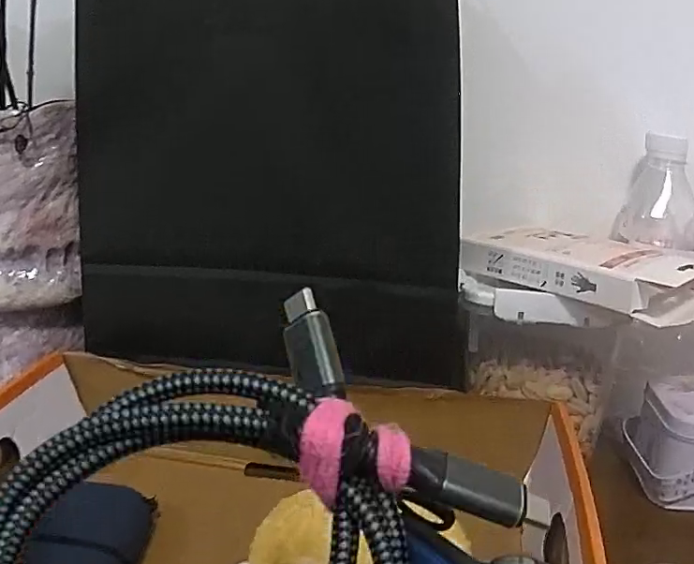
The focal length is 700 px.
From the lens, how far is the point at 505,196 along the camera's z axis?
51.2cm

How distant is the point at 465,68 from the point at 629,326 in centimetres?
21.4

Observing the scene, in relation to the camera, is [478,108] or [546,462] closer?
[546,462]

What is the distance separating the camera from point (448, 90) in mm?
378

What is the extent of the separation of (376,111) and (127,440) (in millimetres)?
303

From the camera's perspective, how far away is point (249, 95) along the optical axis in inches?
16.07

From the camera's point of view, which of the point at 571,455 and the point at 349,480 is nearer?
the point at 349,480

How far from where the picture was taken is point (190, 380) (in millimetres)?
134

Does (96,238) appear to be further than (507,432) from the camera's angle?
Yes

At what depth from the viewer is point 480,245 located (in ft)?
1.446

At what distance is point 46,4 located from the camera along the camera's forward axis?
0.516 m

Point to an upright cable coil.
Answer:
[188, 536]

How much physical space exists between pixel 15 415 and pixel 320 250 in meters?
0.211

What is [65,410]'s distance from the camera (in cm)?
42.4

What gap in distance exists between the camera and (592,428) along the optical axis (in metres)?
0.440

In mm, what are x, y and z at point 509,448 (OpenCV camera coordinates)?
(100, 96, 404)

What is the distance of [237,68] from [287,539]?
27.1 cm

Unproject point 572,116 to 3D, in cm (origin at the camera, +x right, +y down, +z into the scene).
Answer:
(17.1, -12.3, 49.0)
